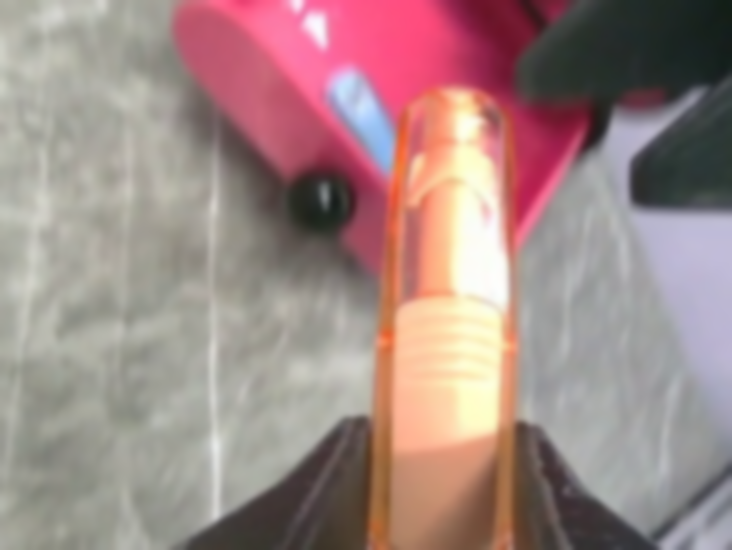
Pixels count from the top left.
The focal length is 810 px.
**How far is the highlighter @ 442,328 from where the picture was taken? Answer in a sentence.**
Measured from the camera, the highlighter @ 442,328 is 0.139 meters away.

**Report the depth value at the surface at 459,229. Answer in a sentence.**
Measured from the camera, the surface at 459,229 is 0.144 meters away.

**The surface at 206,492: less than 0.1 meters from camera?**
Nope.

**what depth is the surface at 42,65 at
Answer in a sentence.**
Relative to the camera, the surface at 42,65 sits at a depth of 0.358 meters.

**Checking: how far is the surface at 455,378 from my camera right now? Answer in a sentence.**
In this image, the depth of the surface at 455,378 is roughly 0.138 meters.

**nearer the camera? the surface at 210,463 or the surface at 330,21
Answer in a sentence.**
Looking at the surface at 210,463 and the surface at 330,21, the camera sits closer to the surface at 210,463.

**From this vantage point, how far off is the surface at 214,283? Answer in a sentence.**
The surface at 214,283 is at a depth of 0.373 meters.

